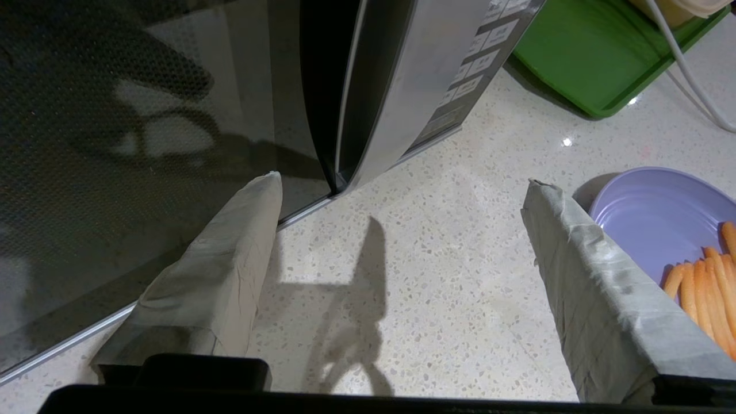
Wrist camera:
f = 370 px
Looking at this photo, would you say the green tray at (591, 57) is nearer to the camera than the spot at (465, 188)? Answer: no
In terms of depth, which comes first from the camera: the spot at (368, 204) or the spot at (280, 340)? Answer: the spot at (280, 340)
does the camera sit more than 0.18 m from the spot at (207, 249) Answer: no
I want to know how far the spot at (470, 294) is from the camera. Answer: 0.276 m
Which of the spot at (42, 375) and the spot at (129, 356) is at the greater distance from the camera? Answer: the spot at (42, 375)
Calculate the distance from the green tray at (591, 57) to the spot at (470, 294). Answer: 0.335 m
